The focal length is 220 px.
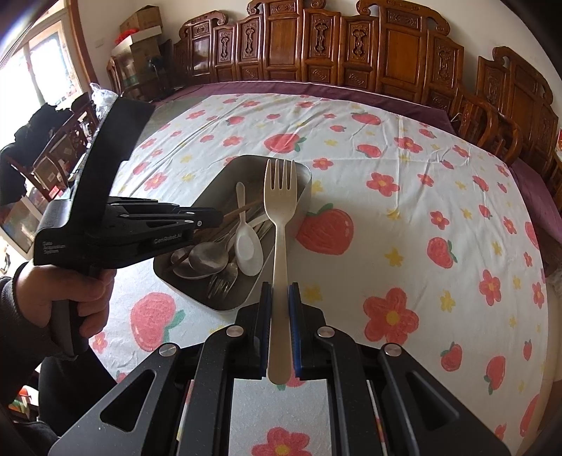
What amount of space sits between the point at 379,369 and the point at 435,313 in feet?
0.650

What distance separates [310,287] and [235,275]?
0.083 meters

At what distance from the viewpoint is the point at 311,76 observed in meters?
1.012

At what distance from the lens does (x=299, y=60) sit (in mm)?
962

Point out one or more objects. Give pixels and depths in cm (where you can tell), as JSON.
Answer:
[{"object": "cream plastic fork", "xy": [279, 210]}, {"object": "tablecloth", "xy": [404, 210], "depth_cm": 28.2}, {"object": "metal spoon", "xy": [209, 257], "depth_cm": 22.9}, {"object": "tray", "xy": [242, 165], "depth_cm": 30.5}]

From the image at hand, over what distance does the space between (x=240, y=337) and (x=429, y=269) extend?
0.254 m

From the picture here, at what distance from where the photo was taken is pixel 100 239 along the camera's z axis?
3.44 inches

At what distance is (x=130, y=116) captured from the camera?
8.9 centimetres

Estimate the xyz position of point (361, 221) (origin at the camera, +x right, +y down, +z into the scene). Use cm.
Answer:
(11.0, -2.0, 27.8)

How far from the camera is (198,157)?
16.10 inches

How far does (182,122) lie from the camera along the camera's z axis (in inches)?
22.03

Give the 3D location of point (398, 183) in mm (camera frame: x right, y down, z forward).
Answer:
(198, -89, 315)

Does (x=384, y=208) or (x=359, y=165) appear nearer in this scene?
(x=384, y=208)

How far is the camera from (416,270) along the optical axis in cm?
22.8

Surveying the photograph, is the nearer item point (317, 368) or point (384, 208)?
point (317, 368)

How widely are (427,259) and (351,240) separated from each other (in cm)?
11.0

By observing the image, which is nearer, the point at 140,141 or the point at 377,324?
the point at 377,324

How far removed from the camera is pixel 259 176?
12.71 inches
